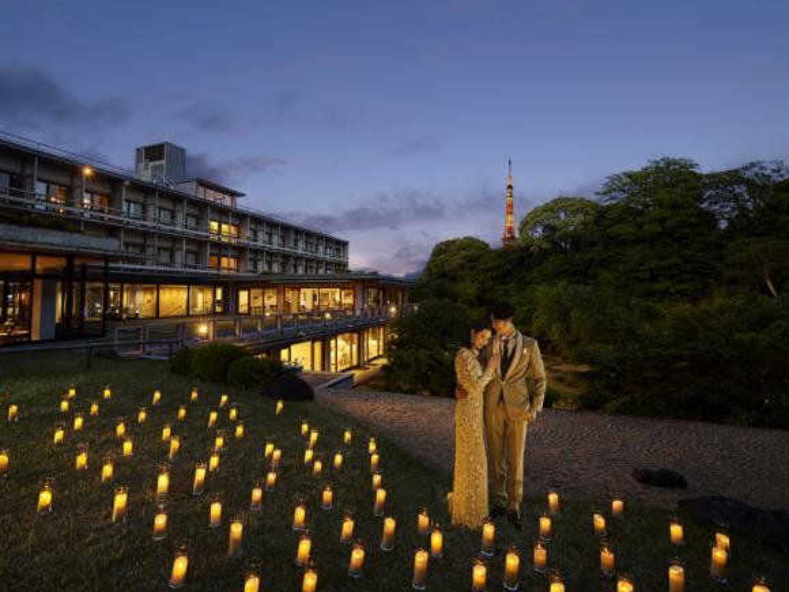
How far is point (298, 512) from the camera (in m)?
4.633
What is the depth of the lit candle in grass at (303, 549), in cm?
391.0
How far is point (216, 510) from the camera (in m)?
4.543
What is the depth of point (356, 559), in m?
3.848
